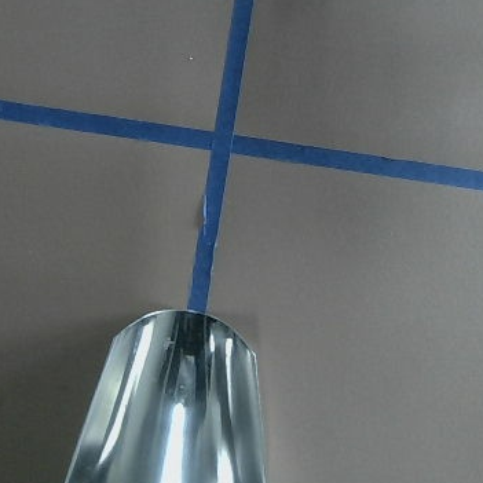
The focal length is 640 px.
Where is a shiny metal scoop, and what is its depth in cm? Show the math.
Location: (168, 461)
Endpoints: (86, 423), (260, 423)
Span in the image = 260 - 86 = 174 px
Physical span ≈ 8.6 cm
Distance from the camera = focal length × physical span / span in the image = 640 × 8.6 / 174 = 31.6 cm
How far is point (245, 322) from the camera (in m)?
0.33
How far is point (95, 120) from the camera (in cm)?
33.3
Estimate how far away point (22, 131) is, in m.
0.33
